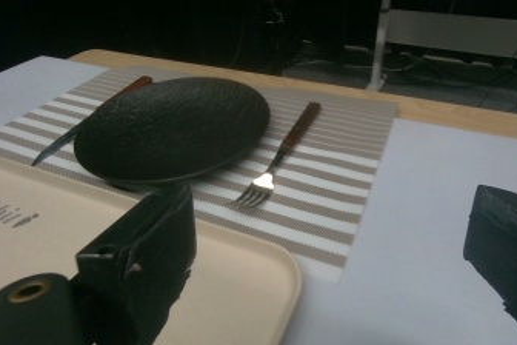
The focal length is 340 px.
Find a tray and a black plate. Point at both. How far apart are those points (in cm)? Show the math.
Tray: at (234, 307), depth ≈ 22.9 cm
Black plate: at (176, 128), depth ≈ 38.5 cm
Difference across the image ≈ 17.7 cm
Depth difference = 38.5 − 22.9 = 15.6 cm
Total distance = √(difference across the image² + depth difference²) = √(17.7² + 15.6²) = 23.6 cm
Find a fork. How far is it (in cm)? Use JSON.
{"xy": [259, 190], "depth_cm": 31.5}
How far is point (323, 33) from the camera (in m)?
1.802
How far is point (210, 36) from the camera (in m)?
1.538
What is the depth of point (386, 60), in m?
1.973
